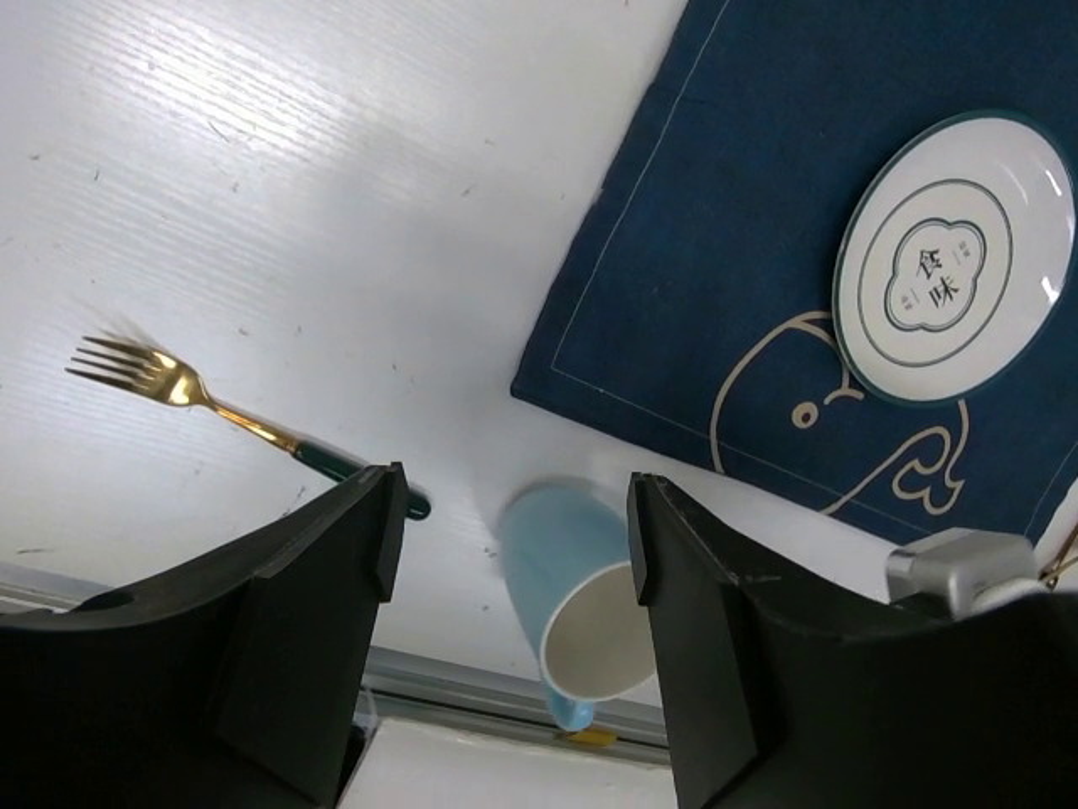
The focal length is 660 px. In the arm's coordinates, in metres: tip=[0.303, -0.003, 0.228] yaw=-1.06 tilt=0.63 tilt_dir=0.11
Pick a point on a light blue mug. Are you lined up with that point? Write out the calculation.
Light blue mug: pixel (566, 565)
Where the gripper would land if it went straight down: (417, 320)
Gap right in the picture: about 0.058 m
Gap up in the picture: about -0.106 m
Picture right, in the arm's axes = (cos(yaw), sin(yaw)) = (cos(-1.06), sin(-1.06)) = (0.489, -0.872)
Picture up, in the arm's axes = (-sin(yaw), cos(yaw)) = (0.872, 0.489)
Move = gap right * picture right + gap up * picture up = 0.058 * (0.489, -0.872) + (-0.106) * (0.872, 0.489) = (-0.064, -0.102) m
Goal = tip + move = (0.303, -0.003) + (-0.064, -0.102) = (0.239, -0.105) m
Length of the move = sqrt((-0.064)^2 + (-0.102)^2) = 0.120 m
Lined up (within 0.02 m)? 0.120 >= 0.02, so no
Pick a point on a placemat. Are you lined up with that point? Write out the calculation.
Placemat: pixel (683, 337)
Where the gripper would land if it went straight down: (417, 320)
Gap right in the picture: about 0.154 m
Gap up in the picture: about -0.015 m
Picture right, in the arm's axes = (cos(yaw), sin(yaw)) = (cos(-1.06), sin(-1.06)) = (0.489, -0.872)
Picture up, in the arm's axes = (-sin(yaw), cos(yaw)) = (0.872, 0.489)
Move = gap right * picture right + gap up * picture up = 0.154 * (0.489, -0.872) + (-0.015) * (0.872, 0.489) = (0.062, -0.142) m
Goal = tip + move = (0.303, -0.003) + (0.062, -0.142) = (0.365, -0.145) m
Length of the move = sqrt(0.062^2 + (-0.142)^2) = 0.155 m
Lined up (within 0.02 m)? 0.155 >= 0.02, so no
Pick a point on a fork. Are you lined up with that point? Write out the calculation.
Fork: pixel (147, 371)
Where the gripper would land if it went straight down: (417, 320)
Gap right in the picture: about -0.132 m
Gap up in the picture: about -0.021 m
Picture right, in the arm's axes = (cos(yaw), sin(yaw)) = (cos(-1.06), sin(-1.06)) = (0.489, -0.872)
Picture up, in the arm's axes = (-sin(yaw), cos(yaw)) = (0.872, 0.489)
Move = gap right * picture right + gap up * picture up = -0.132 * (0.489, -0.872) + (-0.021) * (0.872, 0.489) = (-0.083, 0.105) m
Goal = tip + move = (0.303, -0.003) + (-0.083, 0.105) = (0.220, 0.102) m
Length of the move = sqrt((-0.083)^2 + 0.105^2) = 0.134 m
Lined up (within 0.02 m)? 0.134 >= 0.02, so no
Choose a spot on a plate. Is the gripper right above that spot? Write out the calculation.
Plate: pixel (955, 251)
Where the gripper would land if it went straight down: (417, 320)
Gap right in the picture: about 0.337 m
Gap up in the picture: about 0.033 m
Picture right, in the arm's axes = (cos(yaw), sin(yaw)) = (cos(-1.06), sin(-1.06)) = (0.489, -0.872)
Picture up, in the arm's axes = (-sin(yaw), cos(yaw)) = (0.872, 0.489)
Move = gap right * picture right + gap up * picture up = 0.337 * (0.489, -0.872) + 0.033 * (0.872, 0.489) = (0.194, -0.278) m
Goal = tip + move = (0.303, -0.003) + (0.194, -0.278) = (0.497, -0.281) m
Length of the move = sqrt(0.194^2 + (-0.278)^2) = 0.339 m
Lined up (within 0.02 m)? 0.339 >= 0.02, so no
